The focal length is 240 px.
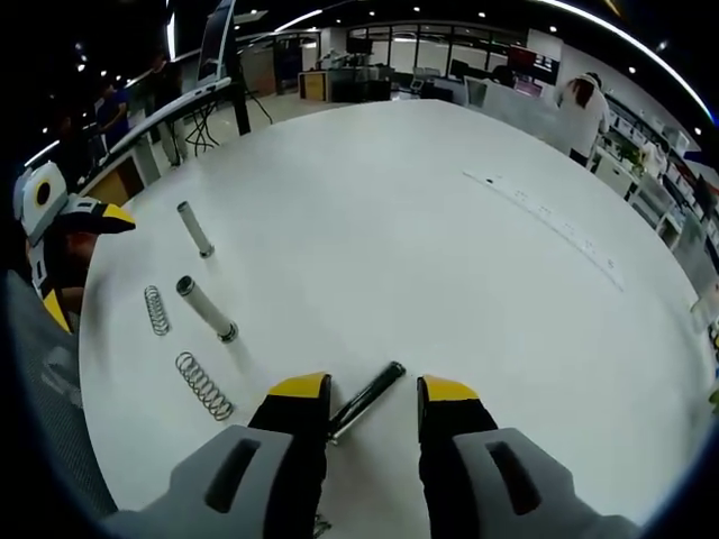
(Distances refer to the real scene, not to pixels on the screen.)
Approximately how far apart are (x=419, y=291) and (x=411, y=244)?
0.050 m

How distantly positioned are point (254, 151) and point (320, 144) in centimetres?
12.6

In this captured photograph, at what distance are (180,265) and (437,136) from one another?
18.91 inches

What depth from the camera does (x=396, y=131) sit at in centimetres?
40.6

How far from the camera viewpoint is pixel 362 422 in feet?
0.376

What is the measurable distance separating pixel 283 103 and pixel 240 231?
517.8 cm

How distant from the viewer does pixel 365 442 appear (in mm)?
107

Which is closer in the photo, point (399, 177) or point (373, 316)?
point (373, 316)

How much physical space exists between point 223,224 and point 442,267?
0.227 meters

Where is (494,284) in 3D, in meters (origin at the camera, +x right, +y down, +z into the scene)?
(0.104, 0.009, 0.178)

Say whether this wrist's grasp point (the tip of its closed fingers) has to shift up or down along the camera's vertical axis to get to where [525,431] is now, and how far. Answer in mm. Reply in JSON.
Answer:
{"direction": "down", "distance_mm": 40}

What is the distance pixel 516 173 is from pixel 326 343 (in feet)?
1.326

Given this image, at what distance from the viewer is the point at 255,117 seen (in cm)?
296.3

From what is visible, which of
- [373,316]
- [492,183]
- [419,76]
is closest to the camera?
[373,316]

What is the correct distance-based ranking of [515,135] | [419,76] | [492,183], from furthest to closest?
1. [419,76]
2. [515,135]
3. [492,183]

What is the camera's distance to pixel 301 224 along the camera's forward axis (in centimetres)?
21.8

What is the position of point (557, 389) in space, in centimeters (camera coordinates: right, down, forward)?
(13.9, 8.5, 11.8)

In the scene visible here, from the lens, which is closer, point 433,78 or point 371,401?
point 371,401

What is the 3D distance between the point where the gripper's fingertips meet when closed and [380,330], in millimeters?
37

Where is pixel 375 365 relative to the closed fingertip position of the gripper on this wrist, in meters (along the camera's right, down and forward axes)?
(0.000, -0.006, 0.012)

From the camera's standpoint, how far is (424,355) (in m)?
0.141

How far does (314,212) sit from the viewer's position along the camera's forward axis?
9.05 inches

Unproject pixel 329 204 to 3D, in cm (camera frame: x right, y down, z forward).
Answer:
(-4.1, -7.2, 23.9)

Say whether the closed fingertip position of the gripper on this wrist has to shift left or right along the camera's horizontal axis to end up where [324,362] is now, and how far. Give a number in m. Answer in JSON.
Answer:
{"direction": "left", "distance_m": 0.031}

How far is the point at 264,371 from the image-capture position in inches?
5.15

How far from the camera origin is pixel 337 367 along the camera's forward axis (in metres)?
0.136

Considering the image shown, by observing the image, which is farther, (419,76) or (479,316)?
(419,76)
